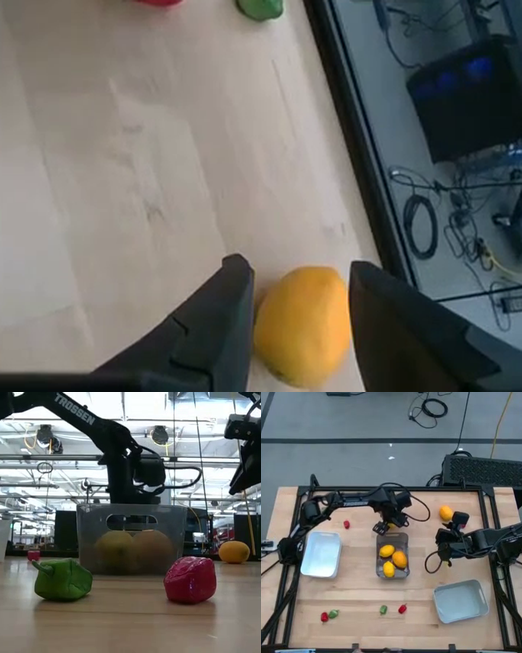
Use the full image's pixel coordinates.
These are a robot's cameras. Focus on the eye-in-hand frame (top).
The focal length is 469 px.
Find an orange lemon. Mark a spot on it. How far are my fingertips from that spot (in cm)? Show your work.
Where the fingertips would meet: pixel (305, 273), depth ≈ 10.9 cm
Orange lemon: pixel (303, 330), depth ≈ 26.3 cm
Forward = object depth - fingertip depth = 26.3 - 10.9 = 15.4 cm
Right of the fingertips ≈ 1.4 cm
Down from the fingertips ≈ 5.8 cm
Straight-line distance = √(forward² + right² + down²) = √(15.4² + 1.4² + 5.8²) = 16.5 cm
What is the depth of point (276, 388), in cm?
29.2
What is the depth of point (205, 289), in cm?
8.5
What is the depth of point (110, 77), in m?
0.263
